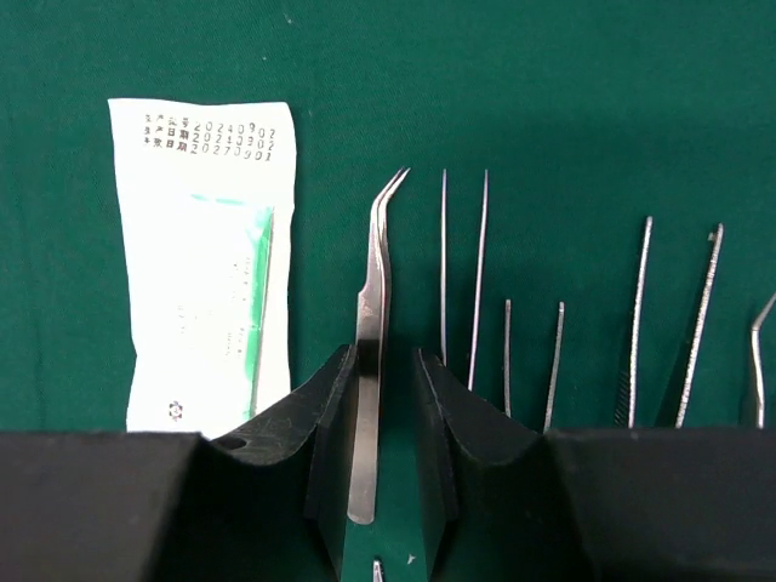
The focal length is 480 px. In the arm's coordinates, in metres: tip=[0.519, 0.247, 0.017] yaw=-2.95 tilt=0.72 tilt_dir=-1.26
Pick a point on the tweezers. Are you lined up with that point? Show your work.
Tweezers: at (372, 315)
Where the gripper would land if it went straight down: (377, 347)
Gap right in the image ≈ -0.002 m
Gap up in the image ≈ 0.011 m
Image right, in the arm's axes = (cos(yaw), sin(yaw)) = (cos(-2.95), sin(-2.95)) = (-0.982, -0.190)
Image up, in the arm's axes = (-sin(yaw), cos(yaw)) = (0.190, -0.982)
Move = gap right × image right + gap up × image up = -0.002 × (-0.982, -0.190) + 0.011 × (0.190, -0.982) = (0.004, -0.010) m
Goal = tip + move = (0.519, 0.247) + (0.004, -0.010) = (0.523, 0.237) m
Distance to move = √(0.004² + (-0.010)²) = 0.011 m
Lined up (within 0.02 m)? 0.011 < 0.02, so yes
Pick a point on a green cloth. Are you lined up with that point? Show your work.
Green cloth: at (610, 114)
Where the gripper would land if it went straight down: (377, 347)
Gap right in the image ≈ 0.068 m
Gap up in the image ≈ 0.071 m
Image right, in the arm's axes = (cos(yaw), sin(yaw)) = (cos(-2.95), sin(-2.95)) = (-0.982, -0.190)
Image up, in the arm's axes = (-sin(yaw), cos(yaw)) = (0.190, -0.982)
Move = gap right × image right + gap up × image up = 0.068 × (-0.982, -0.190) + 0.071 × (0.190, -0.982) = (-0.053, -0.083) m
Goal = tip + move = (0.519, 0.247) + (-0.053, -0.083) = (0.466, 0.164) m
Distance to move = √((-0.053)² + (-0.083)²) = 0.098 m
Lined up (within 0.02 m)? 0.098 ≥ 0.02, so no
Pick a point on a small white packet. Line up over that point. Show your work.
Small white packet: at (206, 172)
Where the gripper would land if it went straight down: (377, 347)
Gap right in the image ≈ -0.055 m
Gap up in the image ≈ 0.054 m
Image right, in the arm's axes = (cos(yaw), sin(yaw)) = (cos(-2.95), sin(-2.95)) = (-0.982, -0.190)
Image up, in the arm's axes = (-sin(yaw), cos(yaw)) = (0.190, -0.982)
Move = gap right × image right + gap up × image up = -0.055 × (-0.982, -0.190) + 0.054 × (0.190, -0.982) = (0.064, -0.043) m
Goal = tip + move = (0.519, 0.247) + (0.064, -0.043) = (0.583, 0.204) m
Distance to move = √(0.064² + (-0.043)²) = 0.077 m
Already lined up (within 0.02 m)? 0.077 ≥ 0.02, so no
